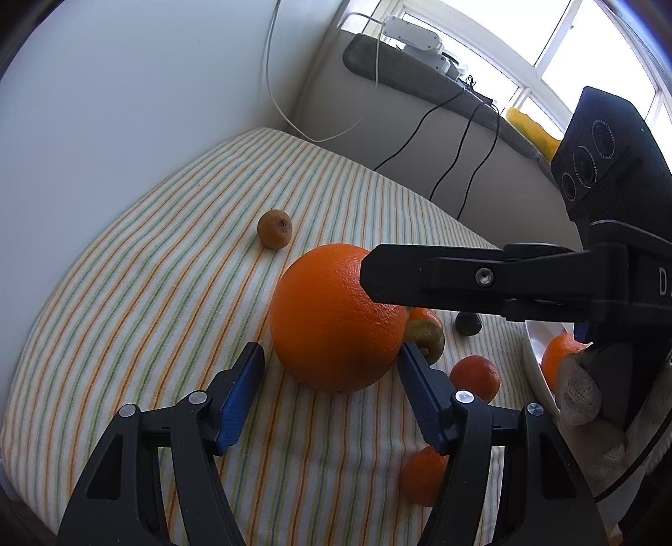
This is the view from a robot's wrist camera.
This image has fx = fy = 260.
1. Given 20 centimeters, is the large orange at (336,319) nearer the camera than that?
Yes.
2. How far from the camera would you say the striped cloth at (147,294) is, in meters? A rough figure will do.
Approx. 0.12 meters.
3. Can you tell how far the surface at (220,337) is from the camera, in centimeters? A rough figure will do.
Approx. 12 centimeters.
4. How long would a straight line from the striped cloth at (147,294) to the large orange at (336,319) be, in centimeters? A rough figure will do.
Approx. 11 centimeters.
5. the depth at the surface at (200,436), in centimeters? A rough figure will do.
Approx. 6 centimeters.
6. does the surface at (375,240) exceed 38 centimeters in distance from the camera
No.
